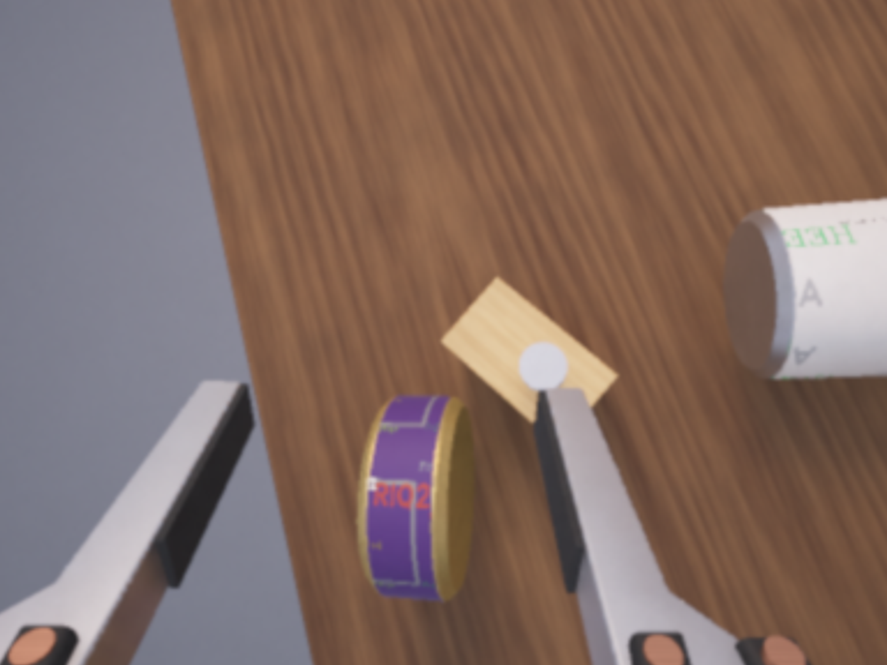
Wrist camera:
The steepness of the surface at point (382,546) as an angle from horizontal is 22 deg.
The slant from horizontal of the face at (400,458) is 23 deg.
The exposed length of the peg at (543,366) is 1.4 cm.
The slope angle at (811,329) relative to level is 35 deg.
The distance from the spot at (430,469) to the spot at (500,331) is 6.6 cm.
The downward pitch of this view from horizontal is 76 deg.
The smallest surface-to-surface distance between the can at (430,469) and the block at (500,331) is 1.5 cm.
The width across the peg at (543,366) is 1.9 cm.
